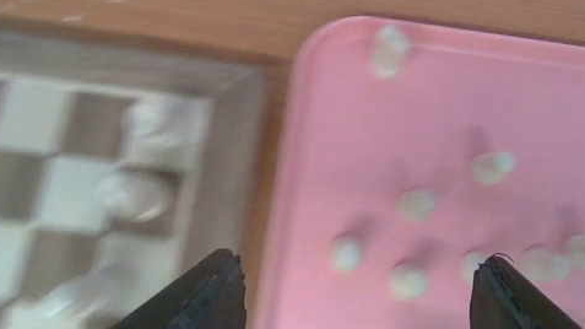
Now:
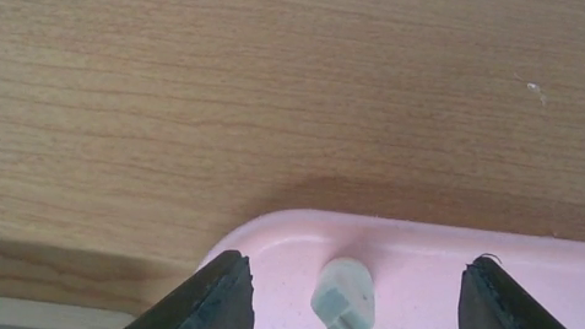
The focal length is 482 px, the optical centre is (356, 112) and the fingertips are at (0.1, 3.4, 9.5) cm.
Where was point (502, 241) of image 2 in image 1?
[478, 37]
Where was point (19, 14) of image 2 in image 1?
out of view
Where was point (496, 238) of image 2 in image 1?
[477, 36]
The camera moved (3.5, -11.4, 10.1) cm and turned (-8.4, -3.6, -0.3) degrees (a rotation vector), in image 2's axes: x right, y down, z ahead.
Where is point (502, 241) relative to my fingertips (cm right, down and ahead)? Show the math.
Same point in image 1: (478, 37)
Lens distortion: small
Corrected for the turn = (478, 37) rotated by (8.4, 3.6, 0.3) degrees = (516, -39)
Disparity in y = -39 - 241 = -280 px
Pixels from centre = -39 - 112 = -151 px
Depth = (focal length · move down - pixels from centre · move ahead) / disparity = (482 · (-11.4) - (-151) · 10.1) / (-280) = (-5494.8 - (-1525.1)) / (-280) = -3969.7 / (-280) = 14.2 cm
Right of the camera = (x - centre x) · depth / focal length = (502 - 356) · 14.2 / 482 = 4.3 cm
Down from the camera = (y - centre y) · depth / focal length = (241 - 112) · 14.2 / 482 = 3.8 cm
From the fingertips = (right, down, depth) - fingertips = (4.3, 3.8, 14.2) - (0.1, 3.4, 9.5) = (4.2, 0.4, 4.7) cm
Between the fingers? no
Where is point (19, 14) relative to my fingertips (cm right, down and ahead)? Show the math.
Same point in image 1: out of view, so can't triangulate
Depth ≈ 15.9 cm
Right of the camera ≈ -11.3 cm
Down from the camera ≈ -3.3 cm
From the fingertips = (right, down, depth) - fingertips = (-11.3, -3.3, 15.9) - (0.1, 3.4, 9.5) = (-11.4, -6.7, 6.4) cm
Between the fingers? no
